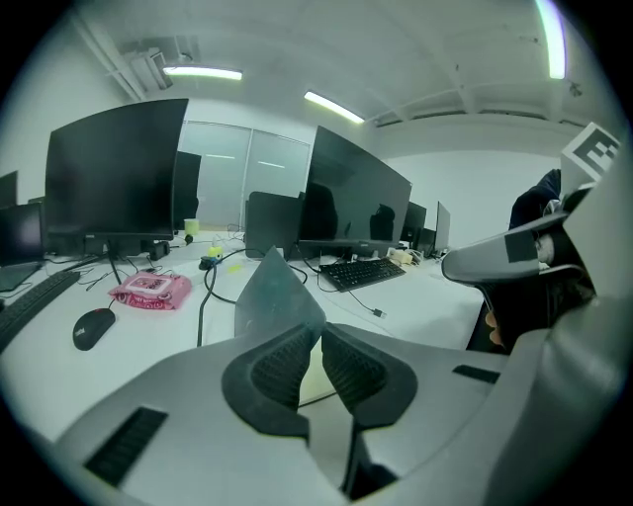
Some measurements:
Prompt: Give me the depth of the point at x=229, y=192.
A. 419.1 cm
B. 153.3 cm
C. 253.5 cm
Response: C.

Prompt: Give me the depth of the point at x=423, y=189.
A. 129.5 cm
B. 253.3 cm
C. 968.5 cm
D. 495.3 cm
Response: B.

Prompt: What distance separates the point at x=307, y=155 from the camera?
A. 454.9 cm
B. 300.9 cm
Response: B.

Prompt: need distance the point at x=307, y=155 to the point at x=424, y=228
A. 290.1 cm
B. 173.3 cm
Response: A.

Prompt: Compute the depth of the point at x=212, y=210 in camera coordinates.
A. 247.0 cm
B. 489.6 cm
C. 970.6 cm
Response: A.

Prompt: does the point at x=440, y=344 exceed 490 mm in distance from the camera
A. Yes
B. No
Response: B.

